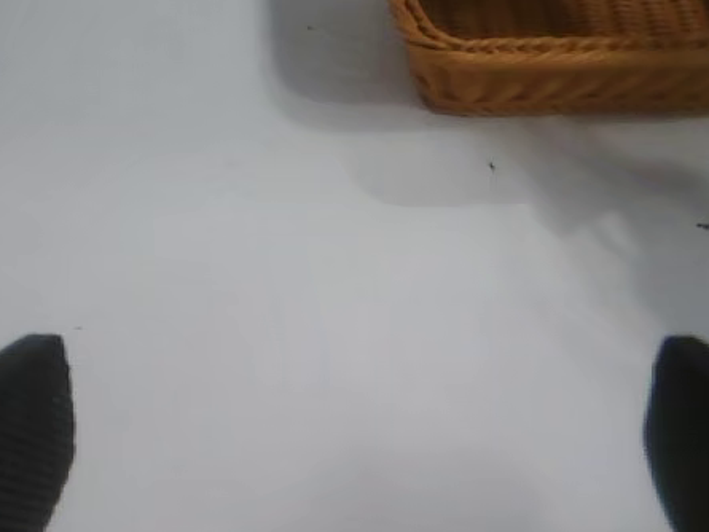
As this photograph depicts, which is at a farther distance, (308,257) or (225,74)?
(225,74)

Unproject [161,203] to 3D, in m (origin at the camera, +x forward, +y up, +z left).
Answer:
(0.410, 0.031, 0.096)

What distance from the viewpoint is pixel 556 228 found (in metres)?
0.423

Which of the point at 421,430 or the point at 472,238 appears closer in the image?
the point at 421,430

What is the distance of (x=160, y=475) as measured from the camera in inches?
13.42

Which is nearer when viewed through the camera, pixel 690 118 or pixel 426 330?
pixel 426 330

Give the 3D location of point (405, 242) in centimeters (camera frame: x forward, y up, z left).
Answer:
(41.1, 1.2, -2.6)

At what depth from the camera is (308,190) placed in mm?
422

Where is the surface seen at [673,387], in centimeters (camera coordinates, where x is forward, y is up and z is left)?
(11.7, -1.7, -4.5)

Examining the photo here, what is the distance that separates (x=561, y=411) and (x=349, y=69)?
0.225 metres

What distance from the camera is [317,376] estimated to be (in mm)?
368

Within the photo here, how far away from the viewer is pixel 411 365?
375 millimetres

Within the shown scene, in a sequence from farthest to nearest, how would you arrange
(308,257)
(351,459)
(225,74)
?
1. (225,74)
2. (308,257)
3. (351,459)

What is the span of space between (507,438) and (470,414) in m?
0.018

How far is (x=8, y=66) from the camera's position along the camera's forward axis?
448mm

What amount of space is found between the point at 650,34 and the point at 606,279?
0.184 metres

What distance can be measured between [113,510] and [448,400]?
0.144 metres

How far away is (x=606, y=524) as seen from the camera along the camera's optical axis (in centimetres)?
34.8

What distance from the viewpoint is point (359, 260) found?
0.403 metres

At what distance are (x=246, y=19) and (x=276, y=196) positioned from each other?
0.133m

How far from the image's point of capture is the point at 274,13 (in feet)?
1.612

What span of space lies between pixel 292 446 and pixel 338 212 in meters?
0.123

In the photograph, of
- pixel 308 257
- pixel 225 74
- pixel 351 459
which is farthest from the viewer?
pixel 225 74
